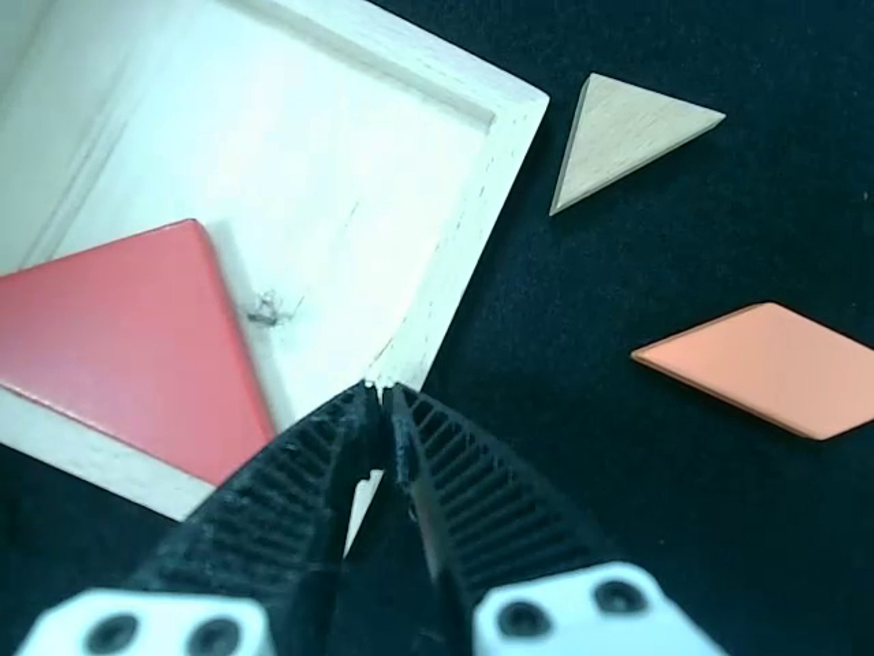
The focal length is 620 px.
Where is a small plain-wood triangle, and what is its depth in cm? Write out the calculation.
Position in the image: (626, 123)
Edge pixels: (589, 77), (638, 167)
Apparent size = √((638 − 589)² + (167 − 77)²) = 102 px
Real size ≈ 2.5 cm
Distance from the camera = focal length × real size / apparent size = 620 × 2.5 / 102 = 15.2 cm
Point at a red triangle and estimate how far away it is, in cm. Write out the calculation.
Position in the image: (119, 331)
Edge pixels: (87, 251), (152, 454)
Apparent size = √((152 − 87)² + (454 − 251)²) = 213 px
Real size ≈ 4.9 cm
Distance from the camera = focal length × real size / apparent size = 620 × 4.9 / 213 = 14.3 cm
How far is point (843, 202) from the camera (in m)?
0.16
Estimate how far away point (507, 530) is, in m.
0.09
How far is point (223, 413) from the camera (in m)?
0.14
